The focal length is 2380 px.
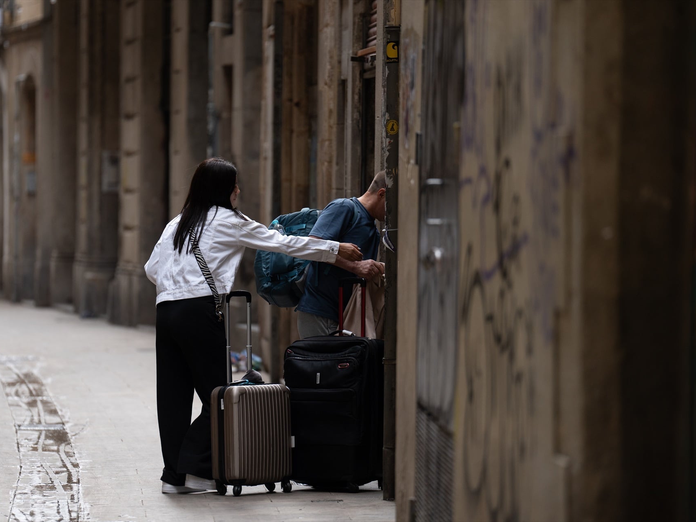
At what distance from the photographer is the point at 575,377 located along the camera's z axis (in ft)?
21.0

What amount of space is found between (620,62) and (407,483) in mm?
3689

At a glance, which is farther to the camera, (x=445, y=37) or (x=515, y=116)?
(x=445, y=37)

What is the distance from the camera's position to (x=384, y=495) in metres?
11.7

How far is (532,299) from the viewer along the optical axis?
22.8 ft

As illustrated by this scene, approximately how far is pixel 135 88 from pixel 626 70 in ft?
92.7

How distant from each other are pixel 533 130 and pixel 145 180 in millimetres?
26872

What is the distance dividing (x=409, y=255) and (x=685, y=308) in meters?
3.40

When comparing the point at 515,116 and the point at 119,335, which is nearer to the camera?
the point at 515,116

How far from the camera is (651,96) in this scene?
21.3ft

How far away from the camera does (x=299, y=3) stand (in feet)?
71.9

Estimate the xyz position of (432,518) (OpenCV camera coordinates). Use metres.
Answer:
(0.32, 0.97, 8.96)

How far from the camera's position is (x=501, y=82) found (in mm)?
7604

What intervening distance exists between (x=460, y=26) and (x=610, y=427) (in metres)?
2.46

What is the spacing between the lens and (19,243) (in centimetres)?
4307

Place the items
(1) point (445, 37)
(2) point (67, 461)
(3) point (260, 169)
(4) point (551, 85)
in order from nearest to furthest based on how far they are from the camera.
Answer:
(4) point (551, 85), (1) point (445, 37), (2) point (67, 461), (3) point (260, 169)

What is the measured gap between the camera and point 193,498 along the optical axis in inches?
472

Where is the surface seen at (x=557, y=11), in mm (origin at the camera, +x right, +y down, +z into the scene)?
(589, -704, 6698)

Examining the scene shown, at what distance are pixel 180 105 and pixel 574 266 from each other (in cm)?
2481

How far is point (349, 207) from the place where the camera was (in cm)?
1280

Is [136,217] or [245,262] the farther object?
[136,217]

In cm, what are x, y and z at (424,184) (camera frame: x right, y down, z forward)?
(30, -30, 943)

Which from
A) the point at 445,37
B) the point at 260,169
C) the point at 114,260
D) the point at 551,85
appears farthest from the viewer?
the point at 114,260
